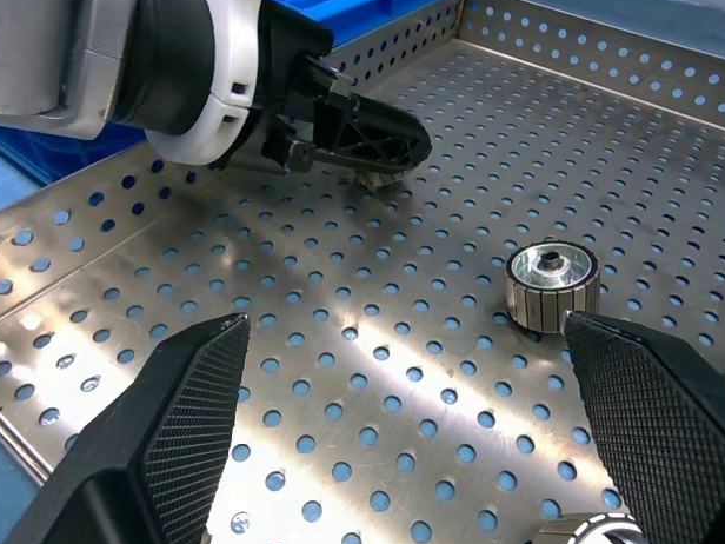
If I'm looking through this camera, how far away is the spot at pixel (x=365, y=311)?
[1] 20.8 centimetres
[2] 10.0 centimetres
[1] 20.8 centimetres
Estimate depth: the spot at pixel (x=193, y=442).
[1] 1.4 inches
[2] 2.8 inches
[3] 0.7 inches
[2] 2.8 inches
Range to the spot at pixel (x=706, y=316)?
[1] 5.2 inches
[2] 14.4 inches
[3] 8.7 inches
[3] 8.7 inches
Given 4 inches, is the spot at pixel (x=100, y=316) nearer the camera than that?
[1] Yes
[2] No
[2] No
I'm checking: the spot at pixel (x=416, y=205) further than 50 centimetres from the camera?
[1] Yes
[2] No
[2] No
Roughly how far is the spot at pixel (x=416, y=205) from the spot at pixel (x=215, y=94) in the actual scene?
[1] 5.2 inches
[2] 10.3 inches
[1] 5.2 inches
